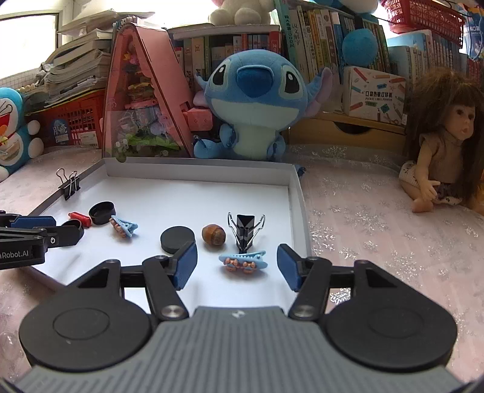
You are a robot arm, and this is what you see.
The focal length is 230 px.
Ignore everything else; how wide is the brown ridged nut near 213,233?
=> 0.9 inches
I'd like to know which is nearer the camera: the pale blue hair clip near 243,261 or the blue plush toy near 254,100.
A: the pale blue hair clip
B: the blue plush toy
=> A
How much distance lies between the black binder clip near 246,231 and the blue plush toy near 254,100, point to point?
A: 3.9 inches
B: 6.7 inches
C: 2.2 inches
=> B
